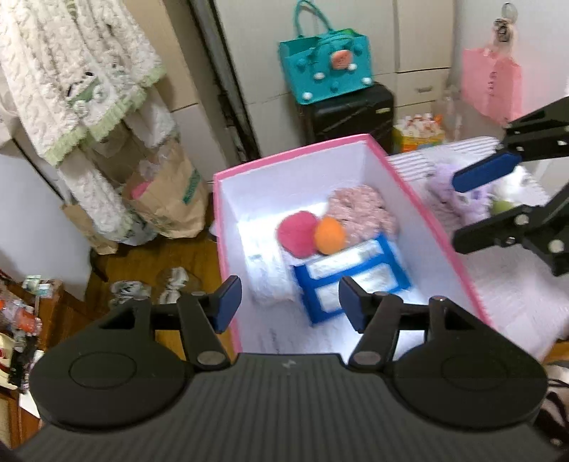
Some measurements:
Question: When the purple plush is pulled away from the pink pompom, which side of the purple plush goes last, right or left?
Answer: left

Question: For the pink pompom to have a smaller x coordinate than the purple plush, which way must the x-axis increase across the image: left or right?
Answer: right

